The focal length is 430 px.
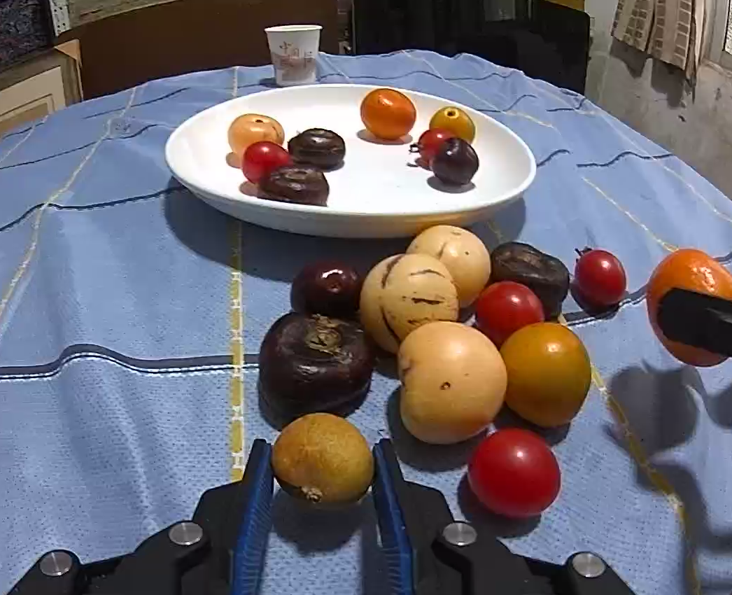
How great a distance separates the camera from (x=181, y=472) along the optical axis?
0.131 metres

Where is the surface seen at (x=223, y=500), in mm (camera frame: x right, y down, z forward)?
(-32, 46, 87)

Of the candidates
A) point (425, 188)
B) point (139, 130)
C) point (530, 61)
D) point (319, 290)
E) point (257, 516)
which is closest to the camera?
point (257, 516)

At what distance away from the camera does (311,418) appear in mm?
114

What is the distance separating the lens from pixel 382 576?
0.361 feet

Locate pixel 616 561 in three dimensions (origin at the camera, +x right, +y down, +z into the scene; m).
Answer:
(0.090, 0.086, 0.110)

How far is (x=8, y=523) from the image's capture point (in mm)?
100

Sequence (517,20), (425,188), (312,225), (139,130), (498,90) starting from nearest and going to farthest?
(312,225) < (425,188) < (139,130) < (498,90) < (517,20)

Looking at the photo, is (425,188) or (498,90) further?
(498,90)

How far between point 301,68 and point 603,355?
19.42 inches

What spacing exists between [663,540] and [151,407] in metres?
0.205

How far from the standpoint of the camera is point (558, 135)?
0.381 m

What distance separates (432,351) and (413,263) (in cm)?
4.2

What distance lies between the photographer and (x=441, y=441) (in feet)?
0.439

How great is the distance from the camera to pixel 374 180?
0.284 meters

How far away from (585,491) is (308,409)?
108 mm

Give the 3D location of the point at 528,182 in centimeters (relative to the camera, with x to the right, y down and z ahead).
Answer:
(9.8, -7.0, 24.0)

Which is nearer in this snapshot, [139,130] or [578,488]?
[578,488]

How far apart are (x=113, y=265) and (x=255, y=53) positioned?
1.235 meters

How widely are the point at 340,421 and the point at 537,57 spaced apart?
5.676 ft

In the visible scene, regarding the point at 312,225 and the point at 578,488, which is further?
the point at 312,225

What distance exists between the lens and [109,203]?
10.81 inches

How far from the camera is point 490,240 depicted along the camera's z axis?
0.833ft
